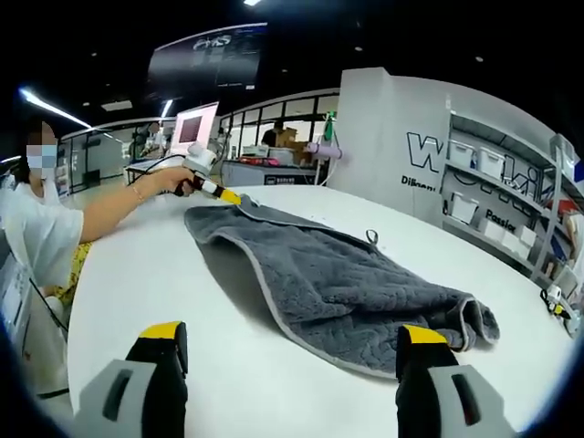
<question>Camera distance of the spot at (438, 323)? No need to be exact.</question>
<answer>Around 18cm</answer>
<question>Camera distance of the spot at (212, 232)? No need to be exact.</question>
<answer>Around 37cm</answer>
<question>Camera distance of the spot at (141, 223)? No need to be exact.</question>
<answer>Around 37cm</answer>
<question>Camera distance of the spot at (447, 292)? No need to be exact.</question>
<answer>Around 19cm</answer>
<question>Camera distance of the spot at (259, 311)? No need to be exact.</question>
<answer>Around 21cm</answer>
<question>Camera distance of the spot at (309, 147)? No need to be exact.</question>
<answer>Around 214cm</answer>
